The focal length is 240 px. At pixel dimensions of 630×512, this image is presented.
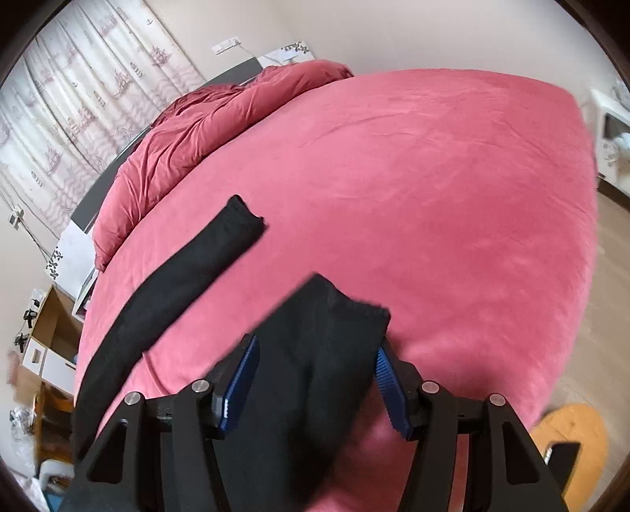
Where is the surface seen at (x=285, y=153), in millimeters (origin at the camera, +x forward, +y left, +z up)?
(491, 61, 273)

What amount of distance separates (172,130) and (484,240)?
1.331 meters

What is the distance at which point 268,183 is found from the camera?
1.409ft

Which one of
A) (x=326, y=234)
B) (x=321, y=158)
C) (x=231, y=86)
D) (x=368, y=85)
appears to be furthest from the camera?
(x=231, y=86)

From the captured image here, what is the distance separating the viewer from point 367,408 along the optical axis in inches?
5.75

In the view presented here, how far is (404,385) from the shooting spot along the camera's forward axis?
0.075 meters

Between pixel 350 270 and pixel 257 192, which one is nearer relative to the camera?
pixel 350 270

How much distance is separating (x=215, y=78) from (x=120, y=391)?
193.1 cm

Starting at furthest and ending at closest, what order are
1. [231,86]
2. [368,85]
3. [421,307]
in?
[231,86]
[368,85]
[421,307]

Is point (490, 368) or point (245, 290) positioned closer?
point (490, 368)

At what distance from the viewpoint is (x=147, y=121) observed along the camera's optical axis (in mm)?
1162

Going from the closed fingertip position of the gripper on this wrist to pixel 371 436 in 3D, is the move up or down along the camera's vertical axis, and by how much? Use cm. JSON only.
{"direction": "down", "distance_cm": 7.0}

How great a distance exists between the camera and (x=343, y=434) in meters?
0.140

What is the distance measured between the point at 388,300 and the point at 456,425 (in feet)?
0.496

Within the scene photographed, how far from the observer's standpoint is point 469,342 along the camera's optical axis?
146 mm

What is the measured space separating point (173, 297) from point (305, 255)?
20.1 centimetres

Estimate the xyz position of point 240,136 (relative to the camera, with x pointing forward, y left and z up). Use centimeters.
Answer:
(87.2, 30.2, 59.0)

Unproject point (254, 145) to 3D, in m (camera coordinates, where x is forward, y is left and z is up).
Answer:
(0.660, 0.180, 0.403)

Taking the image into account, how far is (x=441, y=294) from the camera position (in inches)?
7.11

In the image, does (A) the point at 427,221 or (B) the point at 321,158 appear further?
(B) the point at 321,158

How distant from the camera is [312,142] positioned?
0.467m

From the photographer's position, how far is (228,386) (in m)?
0.074

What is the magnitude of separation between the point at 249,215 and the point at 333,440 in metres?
0.286

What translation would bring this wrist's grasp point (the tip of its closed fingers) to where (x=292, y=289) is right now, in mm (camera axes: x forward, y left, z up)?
(122, 22, 23)

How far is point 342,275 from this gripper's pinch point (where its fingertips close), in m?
0.115

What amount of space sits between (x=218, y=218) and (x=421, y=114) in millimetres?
435

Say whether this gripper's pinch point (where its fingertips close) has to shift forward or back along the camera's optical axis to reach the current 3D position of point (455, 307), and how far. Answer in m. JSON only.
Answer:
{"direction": "forward", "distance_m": 0.039}
